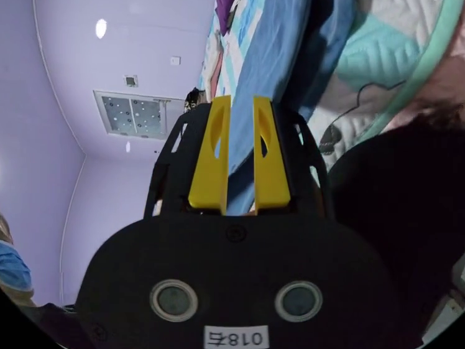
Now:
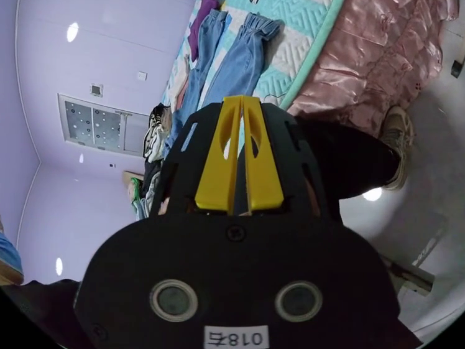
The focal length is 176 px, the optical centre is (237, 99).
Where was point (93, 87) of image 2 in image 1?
[127, 78]
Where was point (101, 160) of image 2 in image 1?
[146, 148]
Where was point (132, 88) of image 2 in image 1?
[167, 73]
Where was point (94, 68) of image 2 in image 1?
[125, 60]
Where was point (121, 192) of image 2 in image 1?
hidden
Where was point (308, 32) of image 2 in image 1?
out of view
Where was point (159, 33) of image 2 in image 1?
[186, 12]
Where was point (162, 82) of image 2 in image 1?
[198, 63]
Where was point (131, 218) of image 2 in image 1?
hidden
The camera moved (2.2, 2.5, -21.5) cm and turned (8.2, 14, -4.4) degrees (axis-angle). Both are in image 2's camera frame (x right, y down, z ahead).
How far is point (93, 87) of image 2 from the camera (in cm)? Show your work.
Same point in image 1: (127, 78)
Lens distortion: too large to triangulate
Depth ≈ 197.8 cm
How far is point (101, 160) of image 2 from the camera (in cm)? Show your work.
Same point in image 1: (146, 148)
Lens distortion: too large to triangulate
Depth ≈ 268.3 cm
